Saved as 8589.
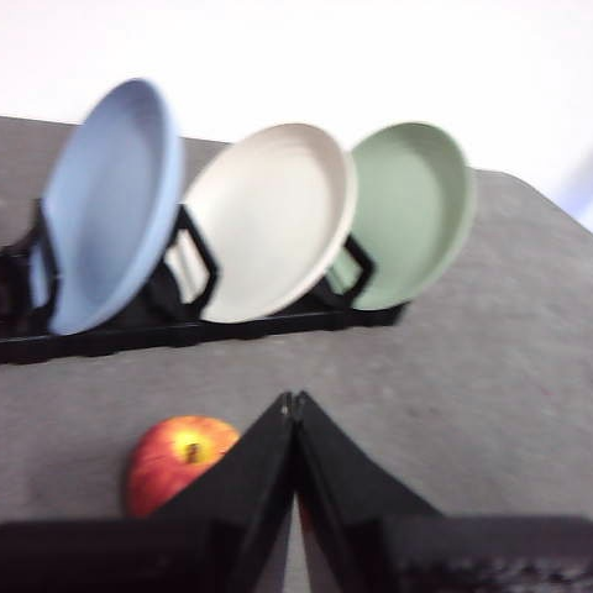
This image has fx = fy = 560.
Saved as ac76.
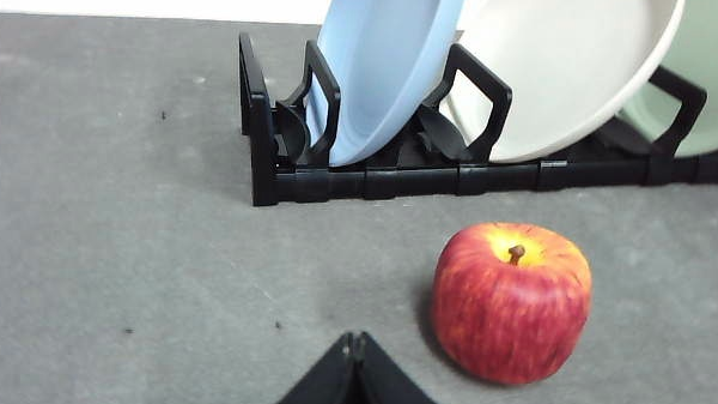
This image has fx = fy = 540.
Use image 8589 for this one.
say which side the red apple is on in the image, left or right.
left
